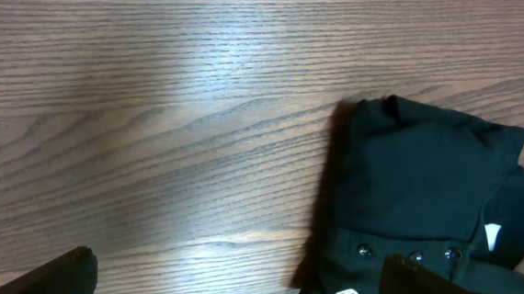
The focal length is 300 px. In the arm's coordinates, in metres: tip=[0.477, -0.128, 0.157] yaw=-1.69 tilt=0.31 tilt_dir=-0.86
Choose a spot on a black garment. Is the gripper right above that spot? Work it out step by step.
Black garment: pixel (432, 179)
Where the gripper would land: (196, 155)
Gap right in the image: about 0.196 m
Gap up in the image: about -0.018 m
Image right, in the arm's axes = (cos(yaw), sin(yaw)) = (cos(-1.69), sin(-1.69)) = (-0.119, -0.993)
Image up, in the arm's axes = (-sin(yaw), cos(yaw)) = (0.993, -0.119)
Move = gap right * image right + gap up * image up = 0.196 * (-0.119, -0.993) + (-0.018) * (0.993, -0.119) = (-0.041, -0.192) m
Goal = tip + move = (0.477, -0.128) + (-0.041, -0.192) = (0.436, -0.320) m
Distance to move = sqrt((-0.041)^2 + (-0.192)^2) = 0.196 m
Lined up (within 0.02 m)? 0.196 >= 0.02, so no
